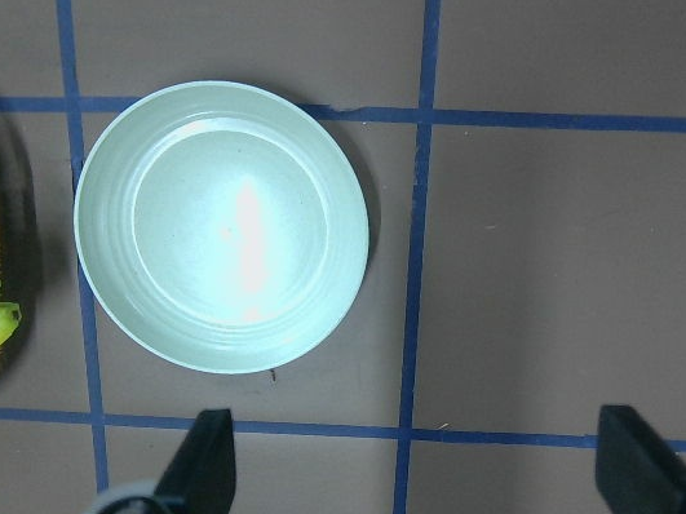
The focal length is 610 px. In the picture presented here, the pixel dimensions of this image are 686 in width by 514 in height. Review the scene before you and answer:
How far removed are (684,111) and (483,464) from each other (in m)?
0.292

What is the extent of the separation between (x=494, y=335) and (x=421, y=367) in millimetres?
59

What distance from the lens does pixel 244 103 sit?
0.396 metres

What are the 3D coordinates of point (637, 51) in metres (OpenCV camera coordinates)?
(0.191, -0.134, 0.387)

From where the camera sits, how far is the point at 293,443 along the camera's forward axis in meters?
0.470

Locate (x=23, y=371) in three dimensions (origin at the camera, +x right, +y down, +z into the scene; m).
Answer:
(-0.244, 0.088, 0.471)

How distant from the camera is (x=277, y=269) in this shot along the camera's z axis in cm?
43.1

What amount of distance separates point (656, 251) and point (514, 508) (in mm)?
228

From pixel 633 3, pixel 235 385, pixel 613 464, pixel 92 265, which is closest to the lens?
pixel 613 464

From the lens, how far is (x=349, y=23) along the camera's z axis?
0.396 m

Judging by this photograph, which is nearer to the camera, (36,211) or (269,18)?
(269,18)

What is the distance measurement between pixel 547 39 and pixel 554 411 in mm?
266

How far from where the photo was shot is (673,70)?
38.8 centimetres

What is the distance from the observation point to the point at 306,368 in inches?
17.89

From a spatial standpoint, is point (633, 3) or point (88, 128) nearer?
point (633, 3)

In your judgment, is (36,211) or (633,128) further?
(36,211)

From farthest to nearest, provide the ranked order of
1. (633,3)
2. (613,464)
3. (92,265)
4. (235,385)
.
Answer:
(235,385), (92,265), (633,3), (613,464)

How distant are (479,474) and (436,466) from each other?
0.035 m

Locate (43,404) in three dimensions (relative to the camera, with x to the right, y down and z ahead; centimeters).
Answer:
(-23.2, 11.5, 47.6)

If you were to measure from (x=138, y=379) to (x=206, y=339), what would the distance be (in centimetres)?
7.2

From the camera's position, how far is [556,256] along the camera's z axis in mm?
421

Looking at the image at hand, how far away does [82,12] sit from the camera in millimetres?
407

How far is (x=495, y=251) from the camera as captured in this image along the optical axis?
1.388ft
